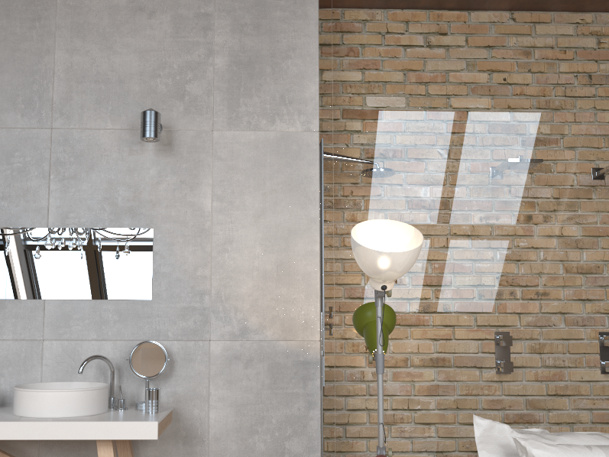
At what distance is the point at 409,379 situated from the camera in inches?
115

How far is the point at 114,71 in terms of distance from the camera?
3.68 metres

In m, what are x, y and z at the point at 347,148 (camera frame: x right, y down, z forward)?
(0.19, -0.36, 3.06)

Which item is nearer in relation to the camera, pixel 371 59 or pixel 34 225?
pixel 371 59

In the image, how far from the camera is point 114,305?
350 centimetres

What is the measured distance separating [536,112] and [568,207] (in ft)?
1.49

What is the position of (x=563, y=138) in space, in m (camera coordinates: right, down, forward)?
(1.17, -0.40, 3.14)

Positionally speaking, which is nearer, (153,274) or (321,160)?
(153,274)

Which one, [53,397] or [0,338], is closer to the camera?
[53,397]

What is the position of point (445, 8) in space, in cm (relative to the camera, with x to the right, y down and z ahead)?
(65, -101, 319)

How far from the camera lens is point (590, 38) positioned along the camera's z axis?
10.6 feet

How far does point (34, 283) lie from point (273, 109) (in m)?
1.58

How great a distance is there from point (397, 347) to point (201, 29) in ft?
6.72

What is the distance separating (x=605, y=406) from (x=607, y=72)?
1.50m

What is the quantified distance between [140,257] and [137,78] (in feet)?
3.23

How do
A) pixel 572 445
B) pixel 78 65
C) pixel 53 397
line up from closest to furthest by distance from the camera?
1. pixel 572 445
2. pixel 53 397
3. pixel 78 65

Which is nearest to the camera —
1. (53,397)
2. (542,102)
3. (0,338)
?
(53,397)

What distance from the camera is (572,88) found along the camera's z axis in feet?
10.4

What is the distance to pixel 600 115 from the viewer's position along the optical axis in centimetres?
317

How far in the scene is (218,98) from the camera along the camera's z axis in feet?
12.1

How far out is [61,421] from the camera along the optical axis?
2863 millimetres

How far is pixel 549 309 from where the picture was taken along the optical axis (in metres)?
3.02

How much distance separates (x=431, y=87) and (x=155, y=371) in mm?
1912
